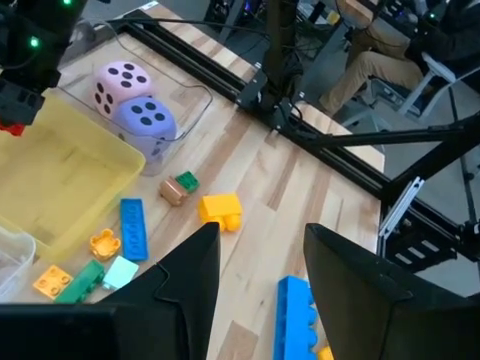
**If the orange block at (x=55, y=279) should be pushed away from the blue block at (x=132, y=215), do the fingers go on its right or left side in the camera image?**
Right

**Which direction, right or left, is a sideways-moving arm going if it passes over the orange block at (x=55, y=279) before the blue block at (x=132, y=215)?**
Right

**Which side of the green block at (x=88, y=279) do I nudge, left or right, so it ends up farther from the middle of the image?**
Right

